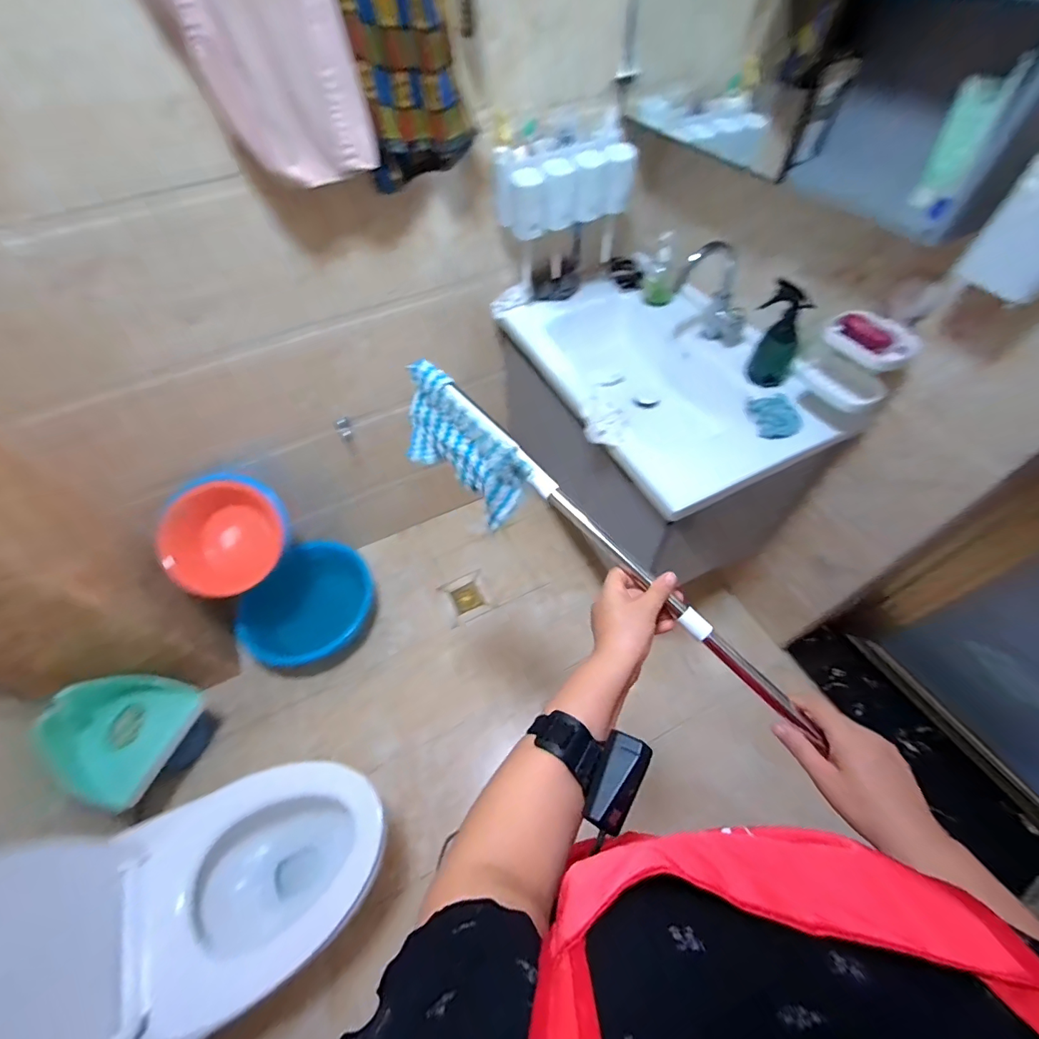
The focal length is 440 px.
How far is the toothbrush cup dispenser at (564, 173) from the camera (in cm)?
93.9
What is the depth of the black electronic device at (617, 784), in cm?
34.9
